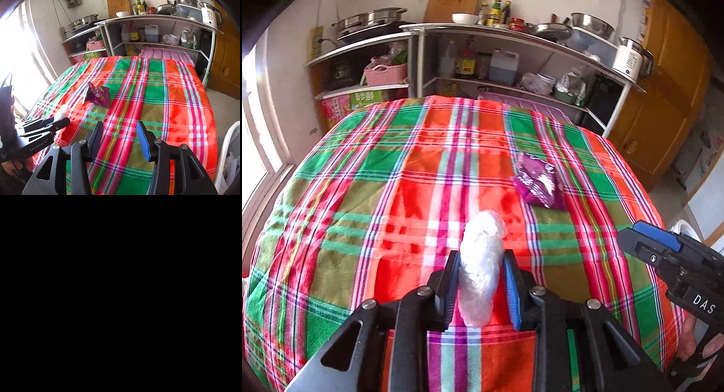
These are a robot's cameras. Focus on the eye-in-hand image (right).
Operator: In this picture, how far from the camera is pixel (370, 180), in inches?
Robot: 6.6 in.
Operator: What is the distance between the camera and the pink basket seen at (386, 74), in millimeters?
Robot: 604 mm.
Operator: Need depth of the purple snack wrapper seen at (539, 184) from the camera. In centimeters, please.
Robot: 15.1 cm.
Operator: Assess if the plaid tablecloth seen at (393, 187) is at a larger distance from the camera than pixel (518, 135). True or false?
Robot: False.
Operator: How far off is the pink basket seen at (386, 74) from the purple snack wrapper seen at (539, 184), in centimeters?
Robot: 88.1 cm.
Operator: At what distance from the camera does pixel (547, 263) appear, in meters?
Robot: 0.141 m.
